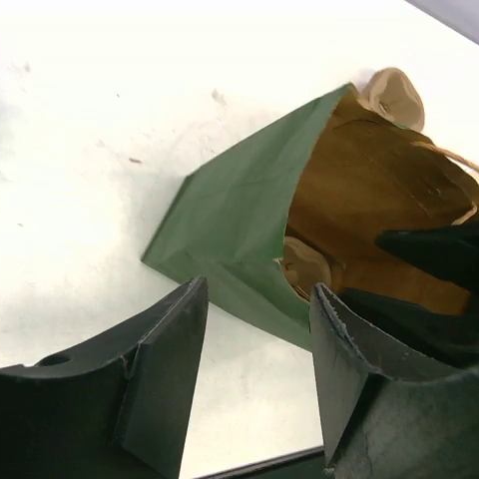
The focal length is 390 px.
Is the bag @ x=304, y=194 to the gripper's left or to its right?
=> right
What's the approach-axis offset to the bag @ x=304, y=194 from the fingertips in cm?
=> 19.3 centimeters
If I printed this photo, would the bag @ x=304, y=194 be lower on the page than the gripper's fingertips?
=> no
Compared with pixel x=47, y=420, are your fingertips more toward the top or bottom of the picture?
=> top
